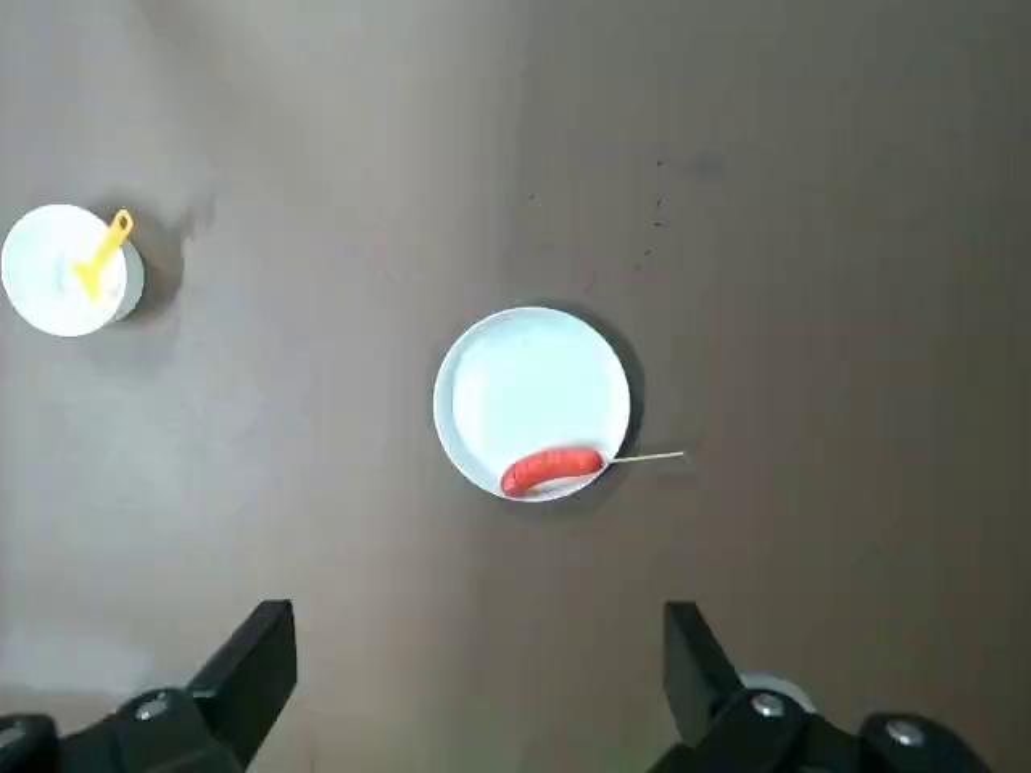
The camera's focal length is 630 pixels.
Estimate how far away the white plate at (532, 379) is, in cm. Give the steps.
Physical size ≈ 18.4 cm
Edge pixels: (437, 432), (618, 360)
Size in the image = √((618 - 437)² + (432 - 360)²) = 195 px
Depth = focal length × physical size / size in the image = 630 × 18.4 / 195 = 59.4 cm
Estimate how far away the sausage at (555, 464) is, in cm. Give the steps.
Physical size ≈ 9.3 cm
Edge pixels: (501, 482), (596, 452)
Size in the image = √((596 - 501)² + (482 - 452)²) = 100 px
Depth = focal length × physical size / size in the image = 630 × 9.3 / 100 = 58.6 cm
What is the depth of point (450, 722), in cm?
64.2
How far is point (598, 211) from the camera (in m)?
0.582
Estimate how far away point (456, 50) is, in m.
0.572
